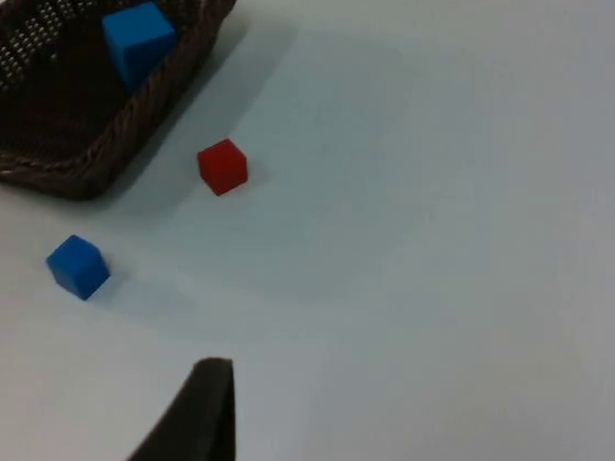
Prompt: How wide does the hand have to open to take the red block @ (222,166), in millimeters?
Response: 41 millimeters

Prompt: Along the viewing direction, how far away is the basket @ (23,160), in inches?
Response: 18.9 inches

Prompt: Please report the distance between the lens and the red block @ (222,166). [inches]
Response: 20.4 inches

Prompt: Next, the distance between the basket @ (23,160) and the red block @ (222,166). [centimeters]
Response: 14.4 centimeters

